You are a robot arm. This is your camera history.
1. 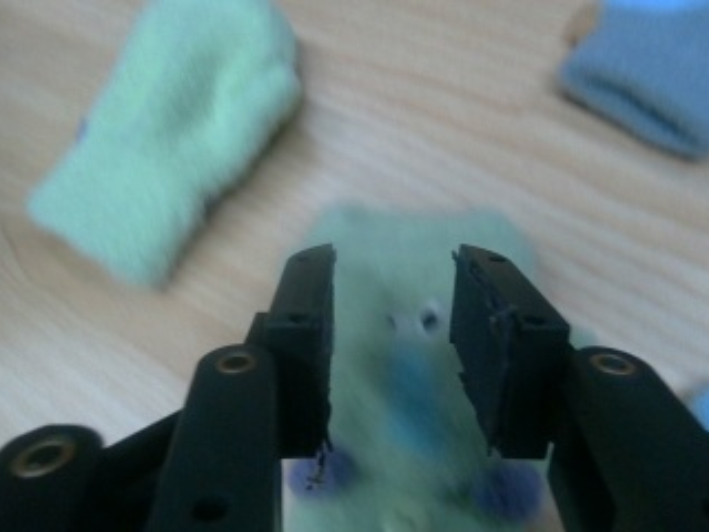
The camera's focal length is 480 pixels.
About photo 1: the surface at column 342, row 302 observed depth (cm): 14.7
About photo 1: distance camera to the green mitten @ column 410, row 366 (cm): 11.1
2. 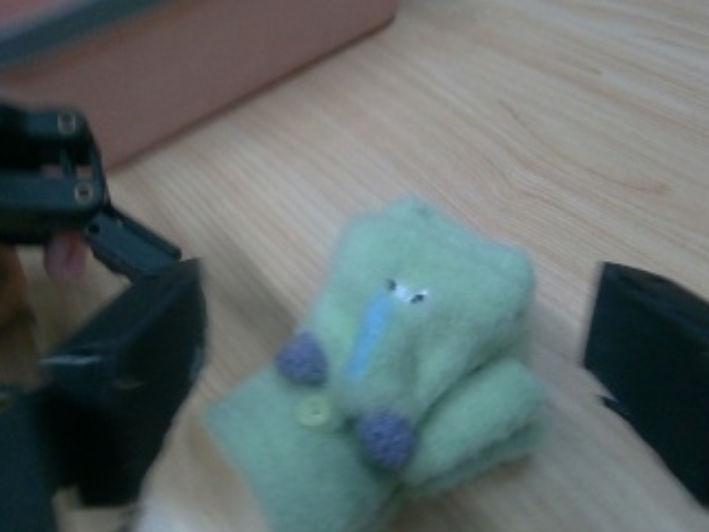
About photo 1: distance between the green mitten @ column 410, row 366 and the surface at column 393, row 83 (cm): 11.9
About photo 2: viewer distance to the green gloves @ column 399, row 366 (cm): 13.9
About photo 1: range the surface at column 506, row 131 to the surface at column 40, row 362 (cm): 17.5
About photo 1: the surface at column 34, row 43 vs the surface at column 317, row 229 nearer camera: surface at column 317, row 229
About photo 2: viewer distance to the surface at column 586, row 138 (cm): 24.8
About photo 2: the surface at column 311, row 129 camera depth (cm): 27.4
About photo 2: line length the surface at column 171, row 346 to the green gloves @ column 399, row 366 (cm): 7.7
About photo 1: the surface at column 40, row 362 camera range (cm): 15.4
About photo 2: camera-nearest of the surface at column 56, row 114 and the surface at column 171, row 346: surface at column 171, row 346
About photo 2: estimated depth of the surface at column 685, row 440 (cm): 7.0
